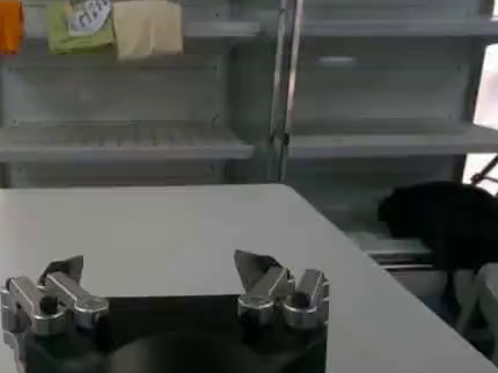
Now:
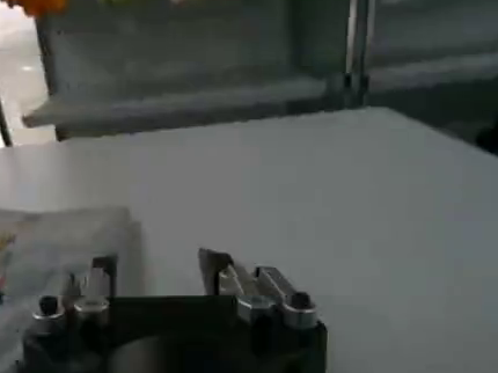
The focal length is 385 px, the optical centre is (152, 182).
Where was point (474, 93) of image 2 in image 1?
[378, 164]
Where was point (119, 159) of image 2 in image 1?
[49, 215]
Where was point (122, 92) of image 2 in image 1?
[66, 134]
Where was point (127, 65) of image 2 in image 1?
[75, 108]
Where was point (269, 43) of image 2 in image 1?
[208, 102]
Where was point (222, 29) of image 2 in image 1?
[167, 85]
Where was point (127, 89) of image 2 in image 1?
[72, 132]
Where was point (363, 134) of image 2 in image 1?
[264, 210]
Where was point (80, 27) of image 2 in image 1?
[31, 67]
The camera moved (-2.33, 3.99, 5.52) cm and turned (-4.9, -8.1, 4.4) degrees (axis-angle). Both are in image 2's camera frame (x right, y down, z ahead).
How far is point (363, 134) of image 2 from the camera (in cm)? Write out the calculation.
In image 1: (264, 210)
Lens distortion: small
Corrected for the turn = (264, 210) rotated by (4.9, 8.1, -4.4) degrees = (326, 166)
Shift in x = 326 − 363 = -37 px
Pixels from centre = 326 − 152 = 174 px
Depth = (focal length × move right − pixels from centre × move ahead) / shift = (385 × (-2.33) − 174 × 5.52) / (-37) = (-897.05 − 960.48) / (-37) = -1857.53 / (-37) = 50.2 cm
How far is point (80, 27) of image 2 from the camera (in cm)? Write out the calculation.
In image 1: (31, 67)
Lens distortion: small
Corrected for the turn = (31, 67) rotated by (4.9, 8.1, -4.4) degrees = (77, 43)
Shift in y = 43 − 27 = 16 px
Pixels from centre = 43 − 182 = -139 px
Depth = (focal length × move down − pixels from centre × move ahead) / shift = (385 × 3.99 − (-139) × 5.52) / 16 = (1536.15 − (-767.28)) / 16 = 2303.43 / 16 = 144.0 cm
